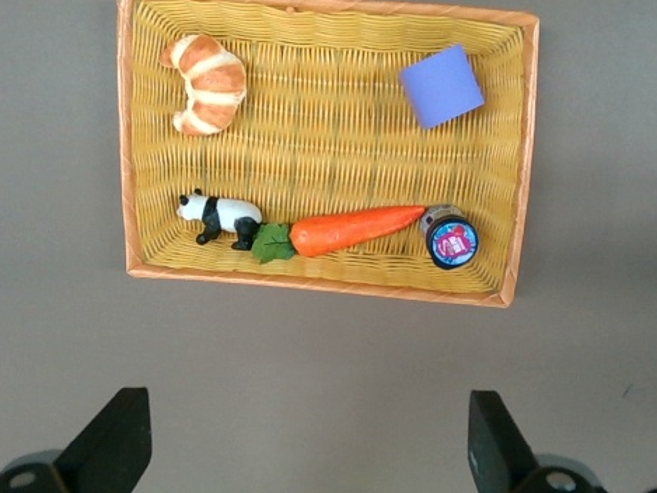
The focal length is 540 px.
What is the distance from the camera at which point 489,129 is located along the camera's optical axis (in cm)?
55.0

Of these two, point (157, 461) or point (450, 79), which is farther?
point (157, 461)

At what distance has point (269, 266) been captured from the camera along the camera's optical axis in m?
0.570

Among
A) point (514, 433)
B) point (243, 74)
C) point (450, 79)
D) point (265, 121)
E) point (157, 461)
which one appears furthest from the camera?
point (157, 461)

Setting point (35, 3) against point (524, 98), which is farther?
point (35, 3)

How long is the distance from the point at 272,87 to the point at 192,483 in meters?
0.486

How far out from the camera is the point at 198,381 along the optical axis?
654 millimetres

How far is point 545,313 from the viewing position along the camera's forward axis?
0.610 m

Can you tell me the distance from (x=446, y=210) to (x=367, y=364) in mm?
206

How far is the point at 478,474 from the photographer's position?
0.141m

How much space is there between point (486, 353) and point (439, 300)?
13.4cm

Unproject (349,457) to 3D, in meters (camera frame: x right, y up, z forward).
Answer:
(0.026, -0.253, 0.664)

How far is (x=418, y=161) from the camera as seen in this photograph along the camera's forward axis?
1.885 feet

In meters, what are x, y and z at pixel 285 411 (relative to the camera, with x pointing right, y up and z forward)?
(-0.051, -0.194, 0.656)

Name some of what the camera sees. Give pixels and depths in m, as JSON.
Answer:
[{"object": "yellow tray", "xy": [137, 143], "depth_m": 0.554}]

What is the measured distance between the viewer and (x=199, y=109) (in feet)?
1.765

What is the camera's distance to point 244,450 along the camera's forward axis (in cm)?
67.1

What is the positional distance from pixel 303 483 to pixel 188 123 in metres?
0.447
